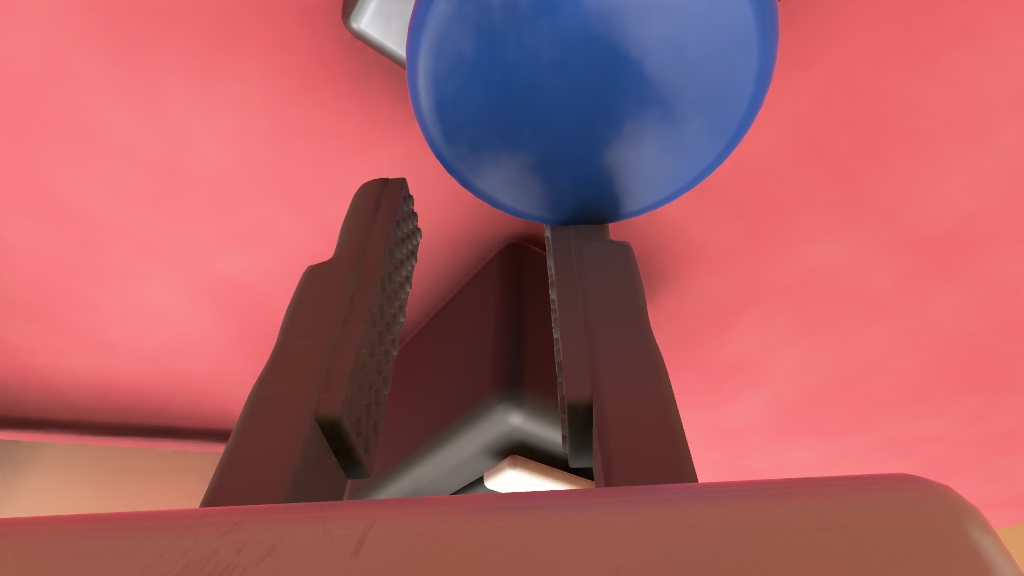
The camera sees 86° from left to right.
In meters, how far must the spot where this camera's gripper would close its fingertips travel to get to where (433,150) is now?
0.047

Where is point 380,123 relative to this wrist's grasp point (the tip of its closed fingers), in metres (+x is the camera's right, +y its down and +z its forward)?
(-0.025, -0.011, 0.005)

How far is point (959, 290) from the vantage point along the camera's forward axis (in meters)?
0.179

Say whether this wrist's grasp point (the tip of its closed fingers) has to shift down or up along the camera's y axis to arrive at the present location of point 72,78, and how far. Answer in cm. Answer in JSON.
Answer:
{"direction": "up", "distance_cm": 2.0}

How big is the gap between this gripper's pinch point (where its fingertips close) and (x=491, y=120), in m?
0.052

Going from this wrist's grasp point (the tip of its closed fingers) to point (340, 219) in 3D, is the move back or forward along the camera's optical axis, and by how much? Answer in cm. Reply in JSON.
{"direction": "forward", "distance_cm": 2.9}

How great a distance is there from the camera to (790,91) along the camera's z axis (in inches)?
5.09

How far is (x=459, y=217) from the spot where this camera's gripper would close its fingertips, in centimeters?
3.0

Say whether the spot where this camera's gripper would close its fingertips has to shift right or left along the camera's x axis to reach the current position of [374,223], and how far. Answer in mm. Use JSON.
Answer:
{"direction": "left", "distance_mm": 18}

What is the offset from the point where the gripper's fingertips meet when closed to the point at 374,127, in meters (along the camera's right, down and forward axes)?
(-0.027, -0.011, 0.006)

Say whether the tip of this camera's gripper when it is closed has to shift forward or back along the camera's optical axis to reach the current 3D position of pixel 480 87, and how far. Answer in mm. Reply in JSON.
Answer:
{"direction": "back", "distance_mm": 55}

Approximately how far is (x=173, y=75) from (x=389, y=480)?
0.117 m

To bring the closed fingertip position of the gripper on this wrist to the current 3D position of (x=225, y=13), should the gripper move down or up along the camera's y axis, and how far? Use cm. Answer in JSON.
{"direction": "up", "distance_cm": 2.9}

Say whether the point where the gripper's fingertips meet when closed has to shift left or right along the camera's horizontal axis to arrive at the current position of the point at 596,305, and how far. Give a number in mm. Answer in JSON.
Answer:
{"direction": "right", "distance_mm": 19}

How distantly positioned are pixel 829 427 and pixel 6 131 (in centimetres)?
30.8

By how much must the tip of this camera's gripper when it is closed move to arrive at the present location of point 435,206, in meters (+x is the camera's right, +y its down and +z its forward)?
(-0.014, 0.006, 0.025)

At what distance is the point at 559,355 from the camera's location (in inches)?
3.08

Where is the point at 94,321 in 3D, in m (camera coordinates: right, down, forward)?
(-0.149, 0.012, 0.197)

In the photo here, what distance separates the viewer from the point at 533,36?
0.071 meters

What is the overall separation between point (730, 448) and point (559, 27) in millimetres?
243
